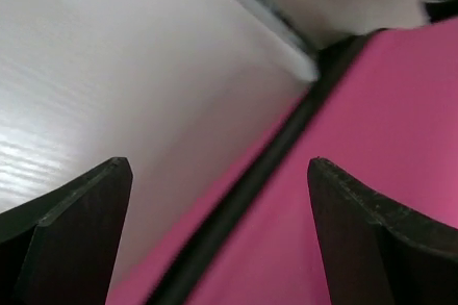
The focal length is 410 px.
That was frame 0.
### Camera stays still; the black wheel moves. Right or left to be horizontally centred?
left

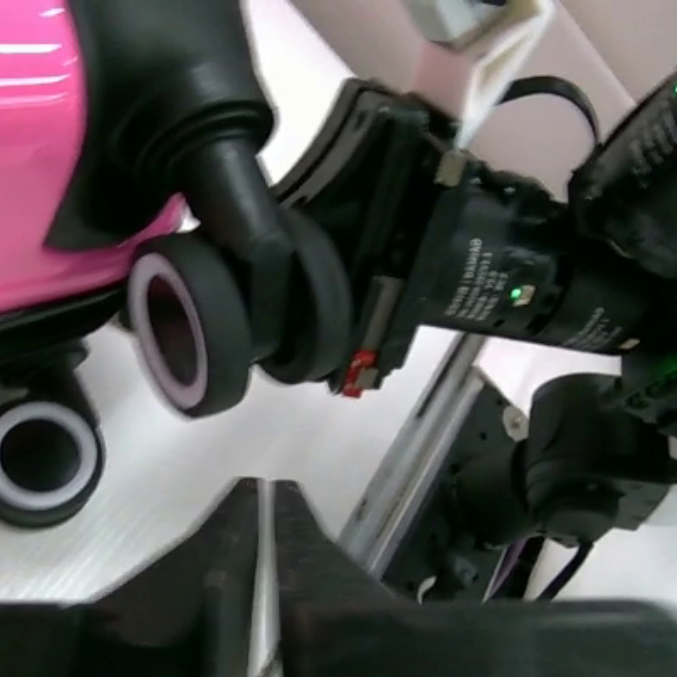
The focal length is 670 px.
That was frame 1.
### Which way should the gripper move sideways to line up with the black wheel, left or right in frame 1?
left

